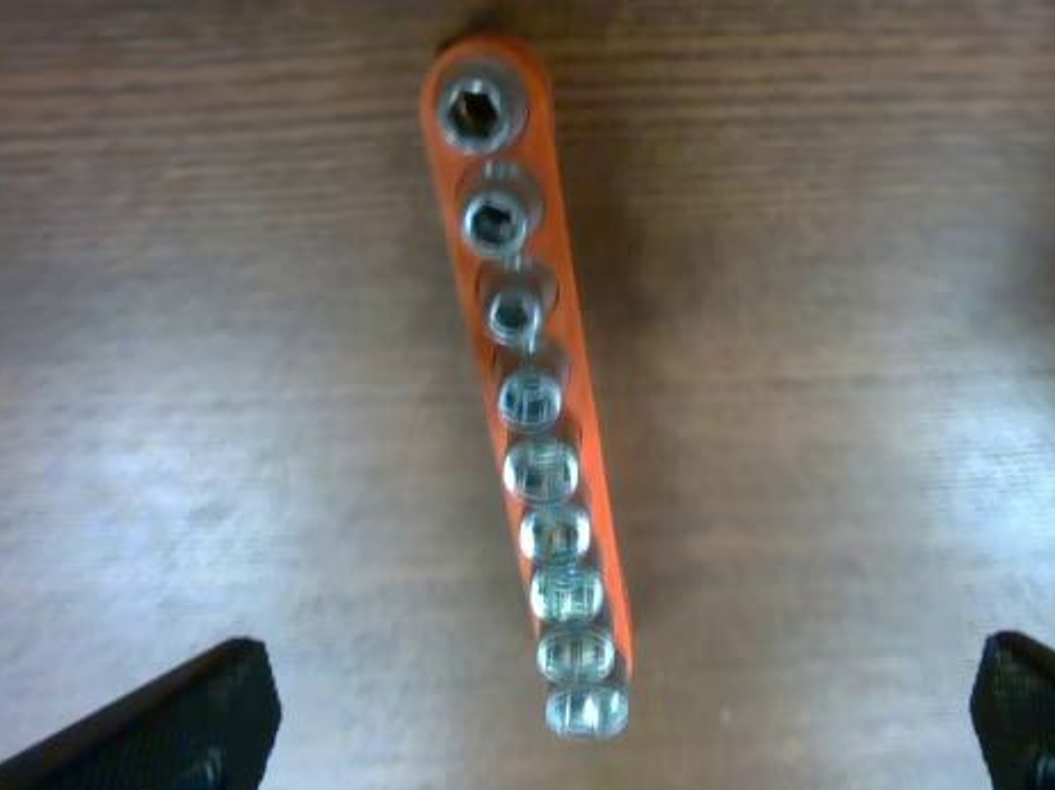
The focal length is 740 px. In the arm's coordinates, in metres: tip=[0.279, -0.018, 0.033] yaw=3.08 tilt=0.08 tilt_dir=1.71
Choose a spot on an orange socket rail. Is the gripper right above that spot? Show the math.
Orange socket rail: pixel (487, 83)
Going straight down, the gripper lands at: (621, 475)
Offset right in the image: about -0.015 m
Offset up in the image: about 0.067 m
Image right, in the arm's axes = (cos(yaw), sin(yaw)) = (cos(3.08), sin(3.08)) = (-0.998, 0.062)
Image up, in the arm's axes = (-sin(yaw), cos(yaw)) = (-0.062, -0.998)
Move = offset right * image right + offset up * image up = -0.015 * (-0.998, 0.062) + 0.067 * (-0.062, -0.998) = (0.011, -0.068) m
New position = tip + move = (0.279, -0.018) + (0.011, -0.068) = (0.290, -0.086) m
Length of the move = sqrt(0.011^2 + (-0.068)^2) = 0.069 m
Lined up (within 0.02 m)? 0.069 >= 0.02, so no
